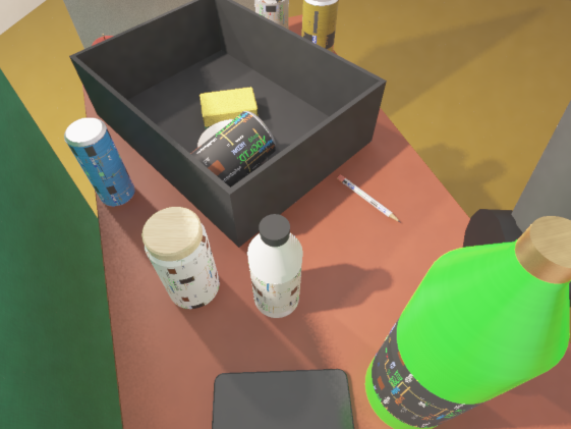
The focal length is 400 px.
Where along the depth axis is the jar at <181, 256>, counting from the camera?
400 mm
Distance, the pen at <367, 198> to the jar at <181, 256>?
310 mm
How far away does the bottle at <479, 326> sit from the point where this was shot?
232 mm
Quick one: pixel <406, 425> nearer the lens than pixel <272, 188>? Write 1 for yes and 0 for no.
1
